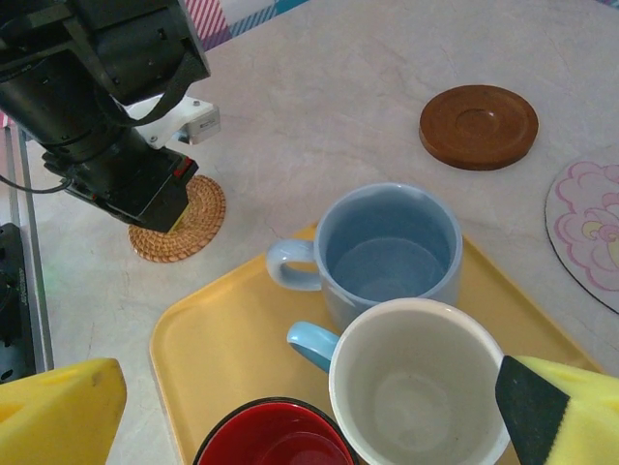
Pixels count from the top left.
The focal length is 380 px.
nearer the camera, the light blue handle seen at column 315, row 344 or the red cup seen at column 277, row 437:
light blue handle
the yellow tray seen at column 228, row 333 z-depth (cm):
31
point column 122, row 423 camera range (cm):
29
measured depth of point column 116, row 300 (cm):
36
